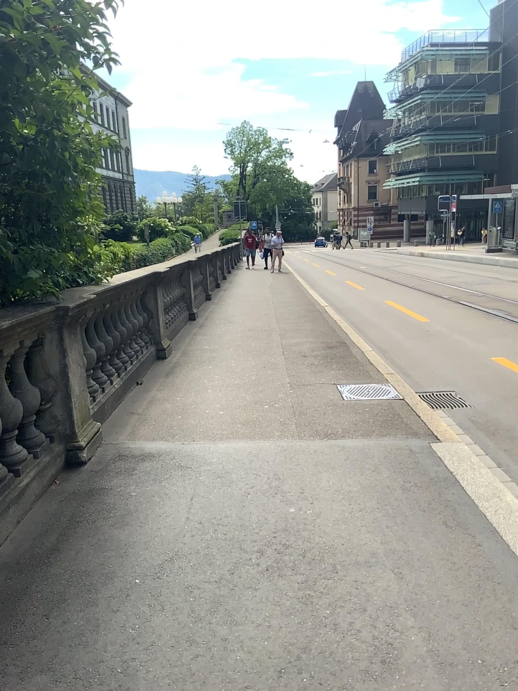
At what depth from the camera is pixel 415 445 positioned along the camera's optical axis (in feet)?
13.0

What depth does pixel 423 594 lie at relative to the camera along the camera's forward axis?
2355 mm

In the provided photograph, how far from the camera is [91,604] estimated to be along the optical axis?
2305 millimetres

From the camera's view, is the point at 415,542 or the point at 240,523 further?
the point at 240,523

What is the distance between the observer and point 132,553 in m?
2.68

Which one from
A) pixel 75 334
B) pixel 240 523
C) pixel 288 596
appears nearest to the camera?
pixel 288 596

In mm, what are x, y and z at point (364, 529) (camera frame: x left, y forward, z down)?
(-534, 2881, 959)

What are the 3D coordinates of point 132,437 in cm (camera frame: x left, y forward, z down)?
(92, 420, 73)

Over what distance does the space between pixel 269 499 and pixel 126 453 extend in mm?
1186

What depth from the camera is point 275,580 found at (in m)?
2.45

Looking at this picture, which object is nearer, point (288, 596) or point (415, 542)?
point (288, 596)

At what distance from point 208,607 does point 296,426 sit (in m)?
2.24

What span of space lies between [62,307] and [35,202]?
2.16 ft

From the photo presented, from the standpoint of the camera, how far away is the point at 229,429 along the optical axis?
14.3ft

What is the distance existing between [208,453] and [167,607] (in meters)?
1.63

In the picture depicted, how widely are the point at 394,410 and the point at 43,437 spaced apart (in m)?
2.78

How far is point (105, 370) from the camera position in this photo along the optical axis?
15.5 ft

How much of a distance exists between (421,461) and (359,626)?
1.71m

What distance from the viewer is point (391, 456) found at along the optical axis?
380cm

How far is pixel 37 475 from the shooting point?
10.7 ft

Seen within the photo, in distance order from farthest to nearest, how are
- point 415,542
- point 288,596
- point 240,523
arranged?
point 240,523, point 415,542, point 288,596

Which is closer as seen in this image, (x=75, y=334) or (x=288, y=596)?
(x=288, y=596)

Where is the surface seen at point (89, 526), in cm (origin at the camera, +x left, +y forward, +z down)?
(86, 292, 96)
